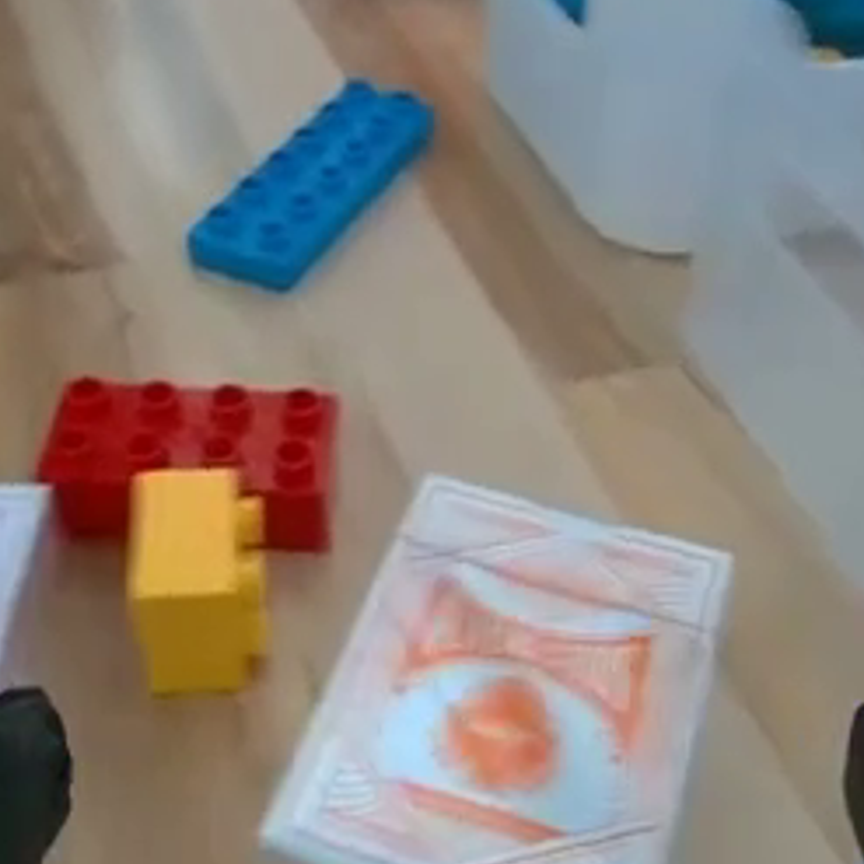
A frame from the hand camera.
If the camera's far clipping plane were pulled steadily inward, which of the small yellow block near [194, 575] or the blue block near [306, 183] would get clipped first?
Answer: The blue block
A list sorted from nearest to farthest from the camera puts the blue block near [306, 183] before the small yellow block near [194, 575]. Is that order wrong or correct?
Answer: Wrong
